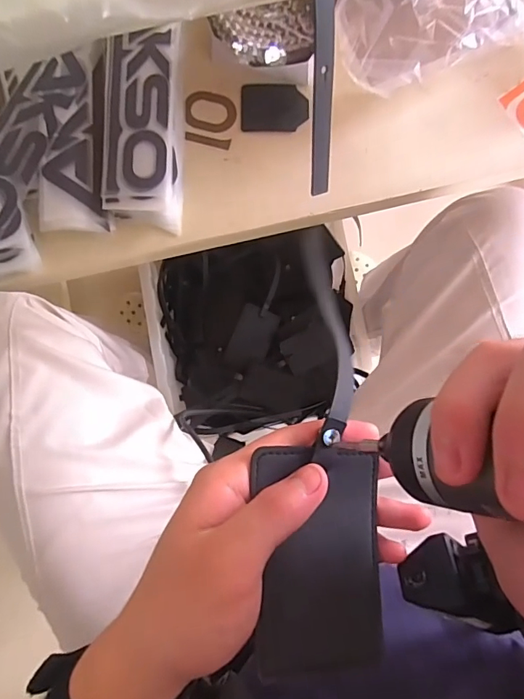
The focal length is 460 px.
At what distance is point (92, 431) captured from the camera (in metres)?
0.404

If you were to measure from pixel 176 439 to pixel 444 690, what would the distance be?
280 millimetres

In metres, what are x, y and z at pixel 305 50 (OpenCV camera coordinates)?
(0.053, -0.365, 0.557)

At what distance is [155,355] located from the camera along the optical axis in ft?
2.293

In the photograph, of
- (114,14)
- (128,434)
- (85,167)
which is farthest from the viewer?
(85,167)

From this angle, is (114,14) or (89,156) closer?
(114,14)

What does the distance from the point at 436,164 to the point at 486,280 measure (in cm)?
23.0

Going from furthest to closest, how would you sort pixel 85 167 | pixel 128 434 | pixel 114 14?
pixel 85 167 > pixel 128 434 > pixel 114 14

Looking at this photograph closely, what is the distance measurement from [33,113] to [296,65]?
318mm

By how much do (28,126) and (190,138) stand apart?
7.44 inches

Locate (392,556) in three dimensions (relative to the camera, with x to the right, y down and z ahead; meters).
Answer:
(0.065, 0.103, 0.225)

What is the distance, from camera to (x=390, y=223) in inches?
35.93

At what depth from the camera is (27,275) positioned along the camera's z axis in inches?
21.53

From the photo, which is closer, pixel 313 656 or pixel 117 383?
pixel 313 656

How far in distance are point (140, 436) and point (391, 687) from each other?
26.6 cm

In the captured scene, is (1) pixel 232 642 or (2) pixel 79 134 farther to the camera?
(2) pixel 79 134

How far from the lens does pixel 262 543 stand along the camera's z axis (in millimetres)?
193

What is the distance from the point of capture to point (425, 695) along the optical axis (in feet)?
0.873

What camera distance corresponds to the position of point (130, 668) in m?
0.194

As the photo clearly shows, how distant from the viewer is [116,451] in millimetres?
397

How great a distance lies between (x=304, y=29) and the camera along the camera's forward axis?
0.558 meters

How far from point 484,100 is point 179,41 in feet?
1.251

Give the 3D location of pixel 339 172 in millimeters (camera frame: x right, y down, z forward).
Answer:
(95, -218, 561)
